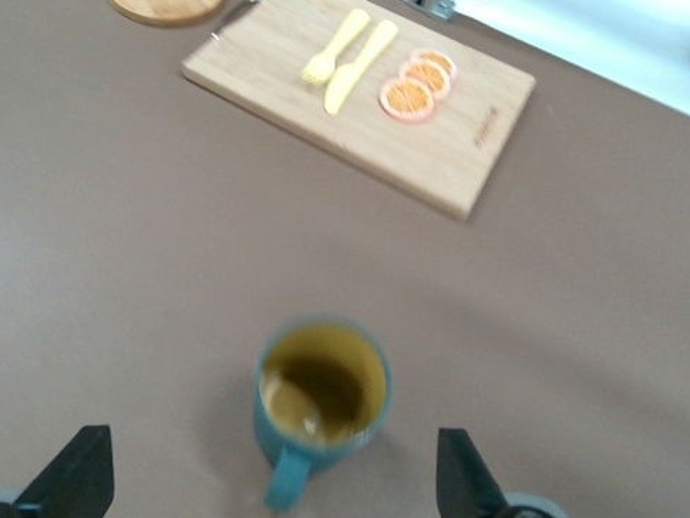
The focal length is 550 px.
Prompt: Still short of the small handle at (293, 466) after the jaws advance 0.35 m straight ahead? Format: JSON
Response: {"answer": false}

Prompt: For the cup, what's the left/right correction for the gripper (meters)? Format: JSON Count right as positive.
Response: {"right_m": 0.012}

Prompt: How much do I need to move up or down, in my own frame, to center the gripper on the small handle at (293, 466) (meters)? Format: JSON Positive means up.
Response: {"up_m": -0.079}

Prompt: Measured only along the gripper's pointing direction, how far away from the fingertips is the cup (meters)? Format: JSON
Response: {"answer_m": 0.238}

